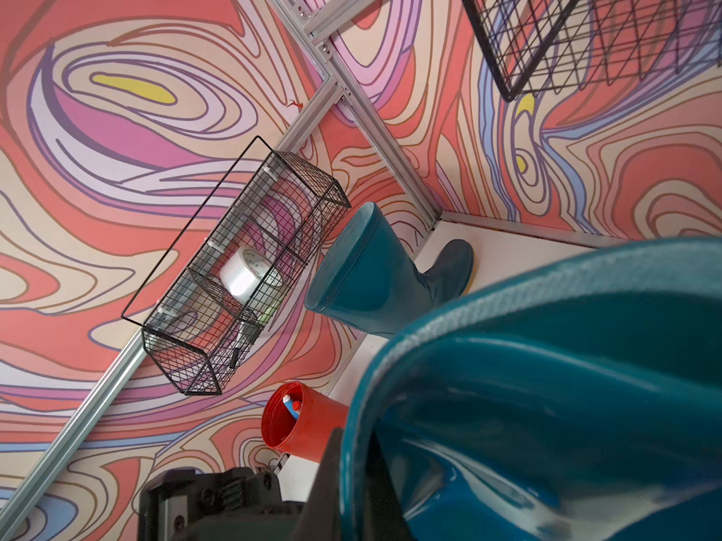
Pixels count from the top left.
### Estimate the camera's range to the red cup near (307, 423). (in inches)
19.4 in

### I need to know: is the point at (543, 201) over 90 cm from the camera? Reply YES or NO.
NO

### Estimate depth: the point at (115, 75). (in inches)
16.5 in

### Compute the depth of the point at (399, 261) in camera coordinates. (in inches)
18.3 in

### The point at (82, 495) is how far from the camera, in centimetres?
52.2 cm

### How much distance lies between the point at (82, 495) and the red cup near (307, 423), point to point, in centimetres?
42.5 cm

